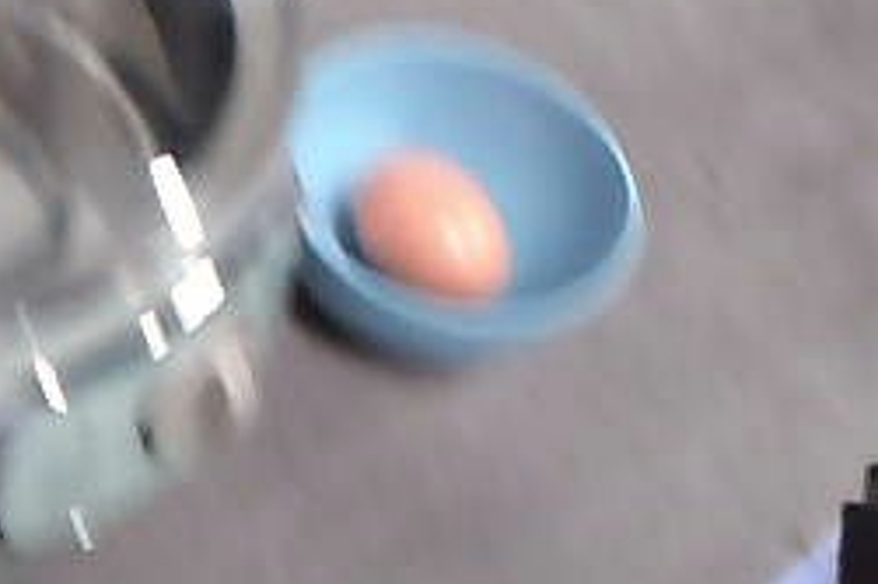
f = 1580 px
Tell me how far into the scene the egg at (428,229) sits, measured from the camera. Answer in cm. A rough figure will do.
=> about 50cm
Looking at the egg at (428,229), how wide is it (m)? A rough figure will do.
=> about 0.05m
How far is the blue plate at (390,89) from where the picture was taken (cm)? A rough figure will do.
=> about 54cm
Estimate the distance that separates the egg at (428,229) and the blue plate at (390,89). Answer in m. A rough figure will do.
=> about 0.06m
